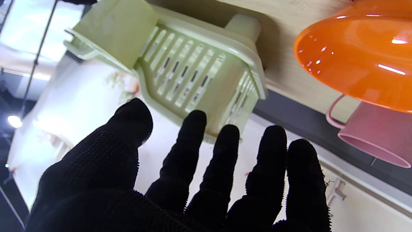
Is the spot at <36, 84> more remote from the camera than the bowl located at <360, 54>? Reply YES or NO.
Answer: YES
What's the distance between the bowl located at <360, 54> and the pink cup located at <376, 138>? Roughly is fine. Use a full sentence.
Answer: As the crow flies, the bowl located at <360, 54> to the pink cup located at <376, 138> is 0.10 m.
depth from camera for the pink cup located at <376, 138>
Roughly is fine. Use a full sentence.
Answer: Measured from the camera, the pink cup located at <376, 138> is 0.20 m away.
How much is the distance from the spot at <46, 151> to the spot at <374, 104>? Roughly is fine. Use a full sentence.
Answer: distance from the spot at <46, 151> to the spot at <374, 104> is roughly 1.41 m
Relative to the camera, is the spot at <30, 138> farther off than the spot at <173, 64>? Reply YES or NO.
Answer: YES
How far is it from the spot at <30, 138> over to the spot at <36, 84>? Roughly is fine. Use a full sentence.
Answer: The spot at <30, 138> and the spot at <36, 84> sit about 0.95 m from each other.
Is it the spot at <9, 207> or the spot at <46, 151> that's closer to the camera? Use a full sentence.
Answer: Comparing how far the spot at <9, 207> and the spot at <46, 151> are from the camera, the nearer is the spot at <46, 151>.
What distance separates the spot at <9, 207> from the spot at <322, 138>? Roughly is fine. Use a full sentence.
Answer: A straight line from the spot at <9, 207> to the spot at <322, 138> would be 2.92 m long.
